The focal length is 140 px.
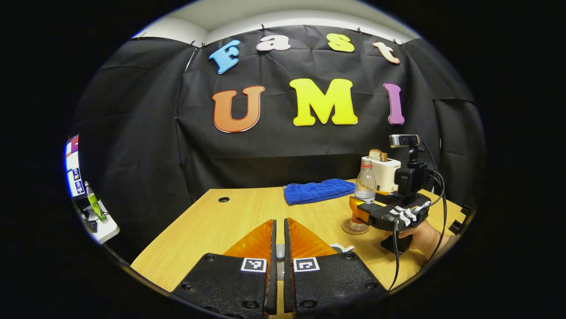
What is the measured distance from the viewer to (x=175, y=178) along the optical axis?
61.7 centimetres

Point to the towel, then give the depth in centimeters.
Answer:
(316,190), 57.1 centimeters

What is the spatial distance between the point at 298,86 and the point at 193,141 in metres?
0.66

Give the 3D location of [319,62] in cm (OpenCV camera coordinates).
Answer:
(21.8, -64.5, 59.3)

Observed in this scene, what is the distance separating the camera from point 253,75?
0.65 m

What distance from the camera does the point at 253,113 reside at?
66.3 cm

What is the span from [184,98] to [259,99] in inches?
19.25

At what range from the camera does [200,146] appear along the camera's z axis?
68.1cm

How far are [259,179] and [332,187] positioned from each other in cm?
35.5

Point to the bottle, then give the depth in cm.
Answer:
(365, 184), 27.7 cm

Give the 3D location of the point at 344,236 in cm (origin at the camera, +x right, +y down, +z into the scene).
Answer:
(17.1, 22.7, 30.4)

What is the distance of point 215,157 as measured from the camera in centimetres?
68.8

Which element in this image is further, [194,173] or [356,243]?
[194,173]

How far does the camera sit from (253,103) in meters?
0.66

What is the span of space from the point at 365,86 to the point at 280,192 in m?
0.80

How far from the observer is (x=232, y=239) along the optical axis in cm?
31.4

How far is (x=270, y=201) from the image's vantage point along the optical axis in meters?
0.55

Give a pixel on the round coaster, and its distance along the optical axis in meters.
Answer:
(355,227), 0.314 meters

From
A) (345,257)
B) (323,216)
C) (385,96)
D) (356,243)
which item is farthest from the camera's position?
(385,96)

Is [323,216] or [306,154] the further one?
[306,154]

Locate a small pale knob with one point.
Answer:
(280,252)
